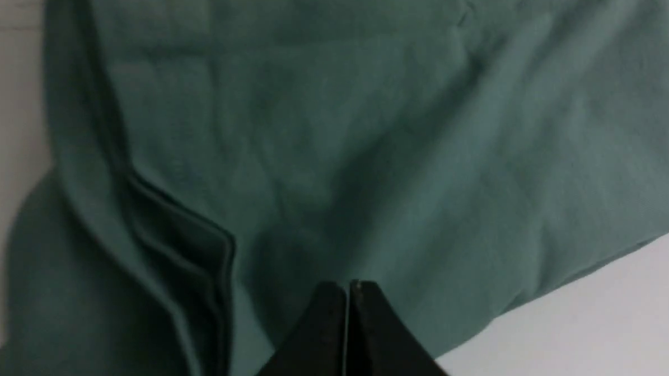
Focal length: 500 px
The point at (409,138) is at a depth of 21.3 cm.
The point at (585,191) is at a depth of 22.7 cm.
The point at (55,342) is at a depth of 18.1 cm.
The point at (383,359) is at a depth of 8.1 cm.
